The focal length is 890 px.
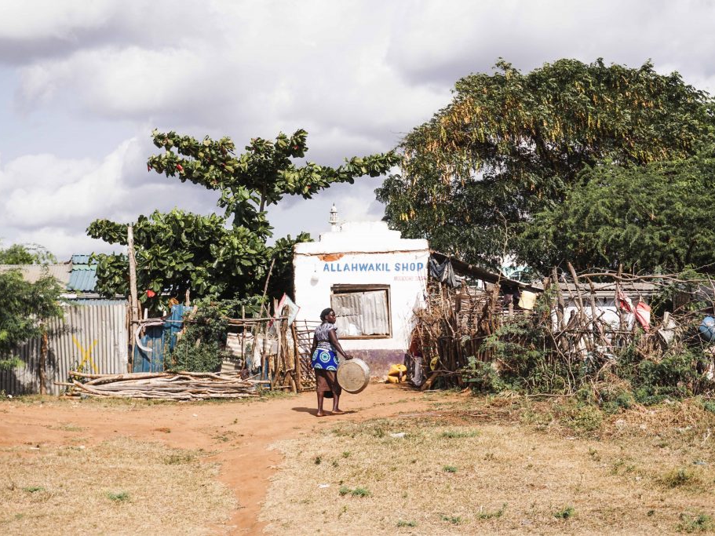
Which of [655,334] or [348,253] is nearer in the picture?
[655,334]

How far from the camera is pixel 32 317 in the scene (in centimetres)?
1652

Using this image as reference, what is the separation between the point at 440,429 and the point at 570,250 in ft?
45.7

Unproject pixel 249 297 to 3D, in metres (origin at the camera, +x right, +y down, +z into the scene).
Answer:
(-2.50, 0.68, 20.70)

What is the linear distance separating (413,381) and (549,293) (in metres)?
4.91

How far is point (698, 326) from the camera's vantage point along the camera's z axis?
12.2m

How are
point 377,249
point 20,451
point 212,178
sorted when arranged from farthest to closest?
point 212,178, point 377,249, point 20,451

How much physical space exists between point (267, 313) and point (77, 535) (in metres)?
12.3

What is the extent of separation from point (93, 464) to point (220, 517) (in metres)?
2.61

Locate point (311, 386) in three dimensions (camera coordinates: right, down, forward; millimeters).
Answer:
(-918, 2349, 17629)

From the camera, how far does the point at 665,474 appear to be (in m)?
8.21

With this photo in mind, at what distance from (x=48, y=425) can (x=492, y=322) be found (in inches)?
277

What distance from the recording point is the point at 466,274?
2318 centimetres

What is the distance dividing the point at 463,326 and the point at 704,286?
417cm

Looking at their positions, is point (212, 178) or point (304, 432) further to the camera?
point (212, 178)

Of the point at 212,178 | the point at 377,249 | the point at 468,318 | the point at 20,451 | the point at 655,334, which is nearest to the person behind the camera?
the point at 20,451

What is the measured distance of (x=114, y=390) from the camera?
53.0ft

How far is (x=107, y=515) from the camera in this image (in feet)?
25.2

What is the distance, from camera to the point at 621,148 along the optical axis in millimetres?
28014

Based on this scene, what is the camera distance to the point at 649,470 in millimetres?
8512

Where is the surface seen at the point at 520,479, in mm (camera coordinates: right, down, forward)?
(1555, 2018, 8463)

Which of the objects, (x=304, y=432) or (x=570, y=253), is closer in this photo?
(x=304, y=432)

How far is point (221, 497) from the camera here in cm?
860
